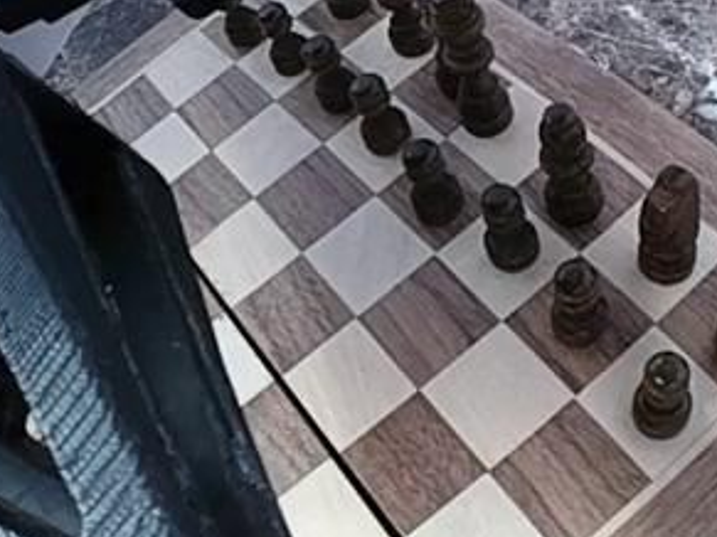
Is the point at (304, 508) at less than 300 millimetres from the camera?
yep
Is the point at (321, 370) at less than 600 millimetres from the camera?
yep
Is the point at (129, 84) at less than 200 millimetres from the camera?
nope
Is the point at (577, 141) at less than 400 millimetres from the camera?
yep
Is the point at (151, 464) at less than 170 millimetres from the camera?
yep
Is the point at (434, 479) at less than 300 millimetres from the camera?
yep
